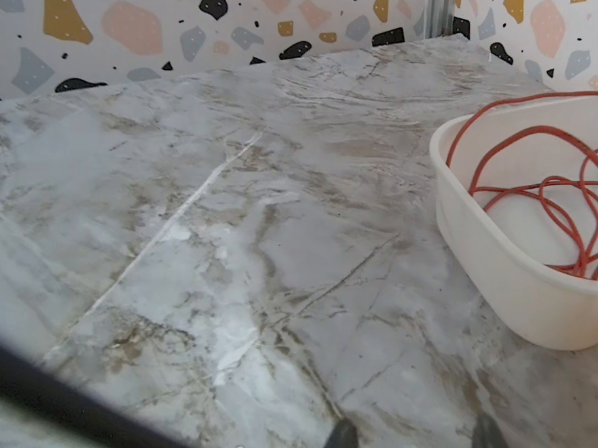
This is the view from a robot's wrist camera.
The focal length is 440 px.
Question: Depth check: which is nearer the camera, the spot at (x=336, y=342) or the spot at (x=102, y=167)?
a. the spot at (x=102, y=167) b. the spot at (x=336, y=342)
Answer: b.

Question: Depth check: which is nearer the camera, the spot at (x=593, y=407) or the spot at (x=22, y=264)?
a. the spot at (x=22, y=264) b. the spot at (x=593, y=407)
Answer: b.

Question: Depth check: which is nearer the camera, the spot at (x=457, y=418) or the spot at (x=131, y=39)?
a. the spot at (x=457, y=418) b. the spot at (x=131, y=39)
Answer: a.

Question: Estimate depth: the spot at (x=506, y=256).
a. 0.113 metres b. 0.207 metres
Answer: b.

